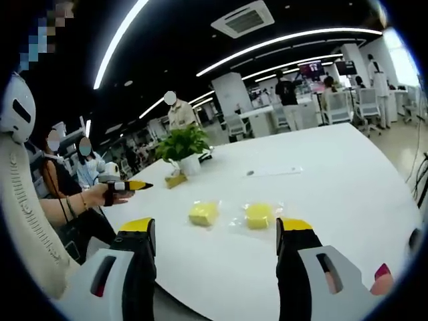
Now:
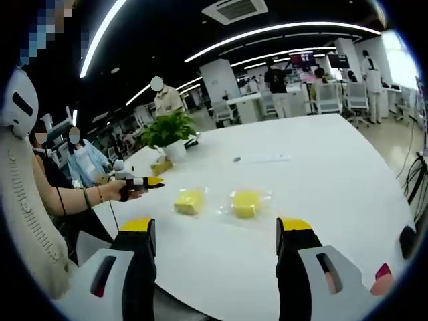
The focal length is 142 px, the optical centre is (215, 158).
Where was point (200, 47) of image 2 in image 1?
[211, 61]
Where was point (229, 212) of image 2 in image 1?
[243, 224]
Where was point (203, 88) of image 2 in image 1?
[216, 102]
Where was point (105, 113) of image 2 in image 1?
[118, 125]
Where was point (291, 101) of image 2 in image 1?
[303, 113]
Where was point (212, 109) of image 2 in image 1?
[225, 123]
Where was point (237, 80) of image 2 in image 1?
[249, 93]
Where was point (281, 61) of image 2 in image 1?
[291, 73]
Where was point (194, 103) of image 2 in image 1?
[207, 117]
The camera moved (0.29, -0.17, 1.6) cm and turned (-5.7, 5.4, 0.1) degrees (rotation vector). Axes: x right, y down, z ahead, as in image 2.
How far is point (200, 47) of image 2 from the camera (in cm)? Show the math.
In image 1: (211, 61)
Lens distortion: too large to triangulate
Depth: about 333.2 cm
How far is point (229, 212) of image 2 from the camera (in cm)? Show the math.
In image 1: (243, 224)
Lens distortion: too large to triangulate
Depth: about 40.3 cm
